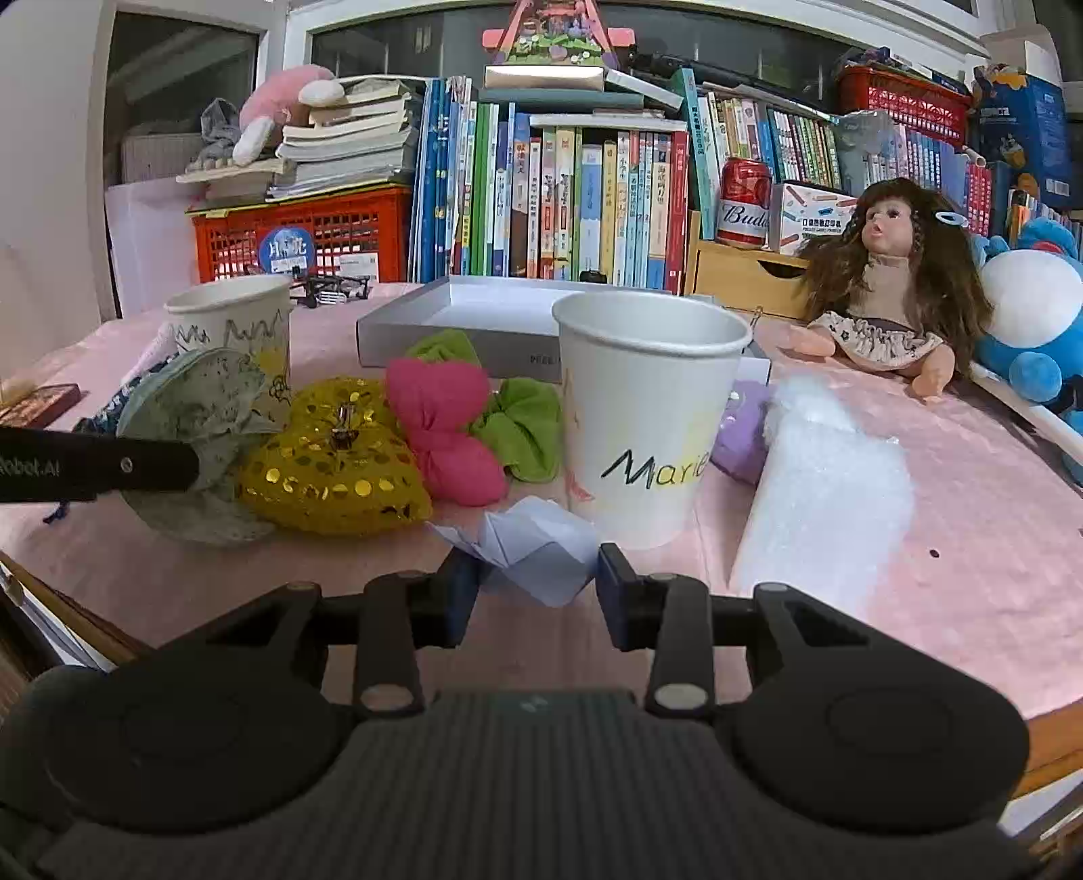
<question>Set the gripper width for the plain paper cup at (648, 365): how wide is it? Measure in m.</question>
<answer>The estimated width of the plain paper cup at (648, 365) is 0.060 metres.</answer>
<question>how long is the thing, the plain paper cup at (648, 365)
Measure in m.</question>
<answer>The span of the plain paper cup at (648, 365) along its longest direction is 0.108 metres.</answer>
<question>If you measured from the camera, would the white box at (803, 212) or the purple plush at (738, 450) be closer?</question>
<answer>Between the white box at (803, 212) and the purple plush at (738, 450), the one more in the foreground is the purple plush.</answer>
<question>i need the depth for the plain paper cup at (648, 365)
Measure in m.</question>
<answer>Looking through the camera, the plain paper cup at (648, 365) is about 0.158 metres away.</answer>
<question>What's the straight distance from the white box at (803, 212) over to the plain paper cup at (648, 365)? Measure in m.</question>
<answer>A string stretched from the white box at (803, 212) to the plain paper cup at (648, 365) would measure 0.562 metres.</answer>
